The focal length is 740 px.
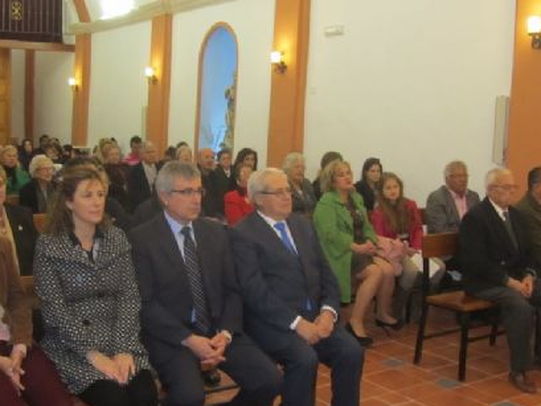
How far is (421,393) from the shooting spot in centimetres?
468

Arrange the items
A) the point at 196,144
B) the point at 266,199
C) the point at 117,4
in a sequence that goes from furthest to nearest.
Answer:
the point at 117,4
the point at 196,144
the point at 266,199

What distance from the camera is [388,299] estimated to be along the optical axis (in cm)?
593

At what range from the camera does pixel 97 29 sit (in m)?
14.9

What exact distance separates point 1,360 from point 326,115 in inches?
270

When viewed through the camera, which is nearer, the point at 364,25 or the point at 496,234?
the point at 496,234

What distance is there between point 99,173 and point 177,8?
9.48 metres

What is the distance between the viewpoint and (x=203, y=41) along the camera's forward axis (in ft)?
38.1

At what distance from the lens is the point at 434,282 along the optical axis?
20.2 feet

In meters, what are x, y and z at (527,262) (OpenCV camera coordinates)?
(1.85, 0.43, 5.38)

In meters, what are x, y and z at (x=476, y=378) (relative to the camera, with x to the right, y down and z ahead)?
(1.40, 1.19, 5.03)

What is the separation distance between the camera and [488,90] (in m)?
7.34

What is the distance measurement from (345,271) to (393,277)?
59cm

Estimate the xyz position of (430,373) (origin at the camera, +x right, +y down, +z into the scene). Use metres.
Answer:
(1.10, 1.17, 5.08)

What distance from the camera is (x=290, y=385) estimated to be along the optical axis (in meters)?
3.53

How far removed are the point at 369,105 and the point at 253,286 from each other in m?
5.35

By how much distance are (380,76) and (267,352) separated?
5452mm

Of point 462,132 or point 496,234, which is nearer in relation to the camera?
point 496,234

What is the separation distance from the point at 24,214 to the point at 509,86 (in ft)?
15.6

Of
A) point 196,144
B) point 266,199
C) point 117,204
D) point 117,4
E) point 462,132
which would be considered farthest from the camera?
point 117,4

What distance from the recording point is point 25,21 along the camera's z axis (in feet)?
51.5

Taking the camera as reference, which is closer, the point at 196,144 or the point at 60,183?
the point at 60,183

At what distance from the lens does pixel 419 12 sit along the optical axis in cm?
802
